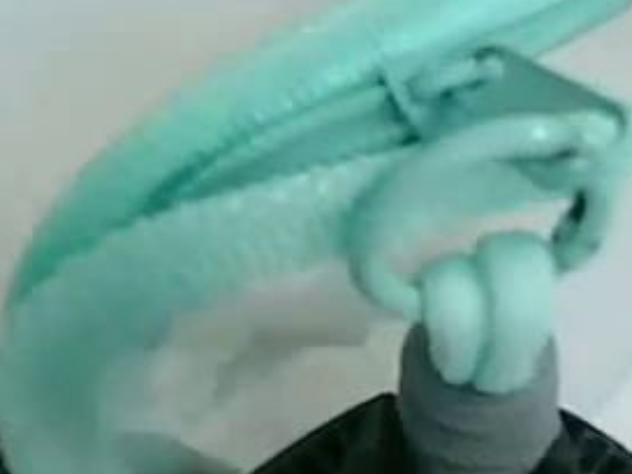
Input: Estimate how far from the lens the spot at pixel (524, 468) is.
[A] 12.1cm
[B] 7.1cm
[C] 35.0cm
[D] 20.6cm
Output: [A]
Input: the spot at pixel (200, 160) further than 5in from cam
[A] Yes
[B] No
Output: [B]
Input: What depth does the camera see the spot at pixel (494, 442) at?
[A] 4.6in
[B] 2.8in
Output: [A]
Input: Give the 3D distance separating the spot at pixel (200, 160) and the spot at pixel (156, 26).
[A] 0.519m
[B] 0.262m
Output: [B]
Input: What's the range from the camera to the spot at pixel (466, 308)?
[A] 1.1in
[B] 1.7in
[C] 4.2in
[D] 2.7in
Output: [C]
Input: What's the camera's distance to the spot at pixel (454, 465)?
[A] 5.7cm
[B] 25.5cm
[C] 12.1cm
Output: [C]
